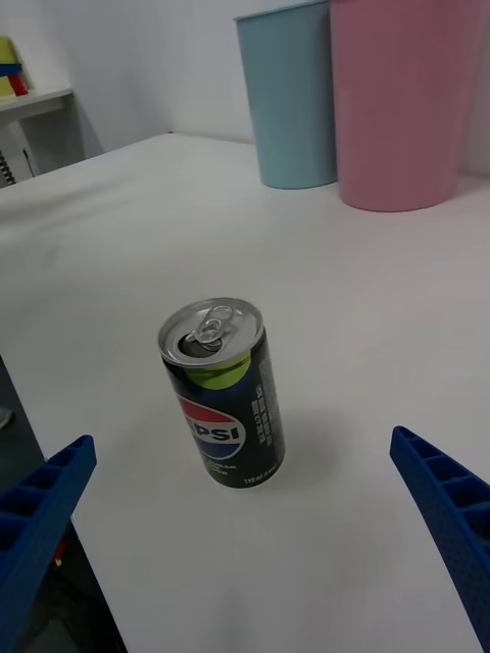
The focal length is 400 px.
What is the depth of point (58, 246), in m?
0.58
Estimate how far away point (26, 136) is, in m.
2.37
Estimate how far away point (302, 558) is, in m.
0.20
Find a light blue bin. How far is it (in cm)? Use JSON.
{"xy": [289, 95], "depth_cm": 52.6}
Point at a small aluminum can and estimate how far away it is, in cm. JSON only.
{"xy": [224, 405], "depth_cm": 18.6}
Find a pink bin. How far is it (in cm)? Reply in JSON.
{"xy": [403, 103], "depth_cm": 41.7}
